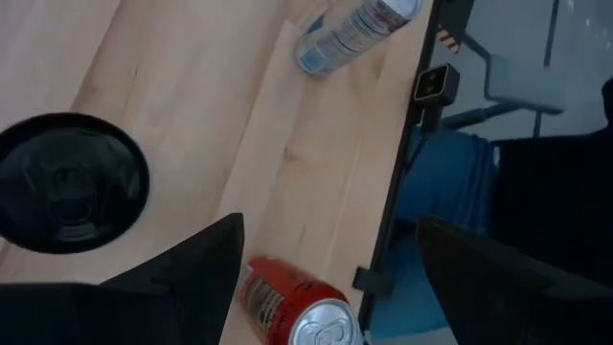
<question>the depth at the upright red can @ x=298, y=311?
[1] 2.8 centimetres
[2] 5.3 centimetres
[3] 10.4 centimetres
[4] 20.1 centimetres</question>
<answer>4</answer>
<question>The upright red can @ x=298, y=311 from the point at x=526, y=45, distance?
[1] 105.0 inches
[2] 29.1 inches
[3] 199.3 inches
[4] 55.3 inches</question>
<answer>1</answer>
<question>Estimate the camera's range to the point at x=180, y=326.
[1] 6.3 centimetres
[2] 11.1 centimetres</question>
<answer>1</answer>
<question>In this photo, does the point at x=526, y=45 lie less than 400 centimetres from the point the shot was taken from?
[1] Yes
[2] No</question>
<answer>1</answer>
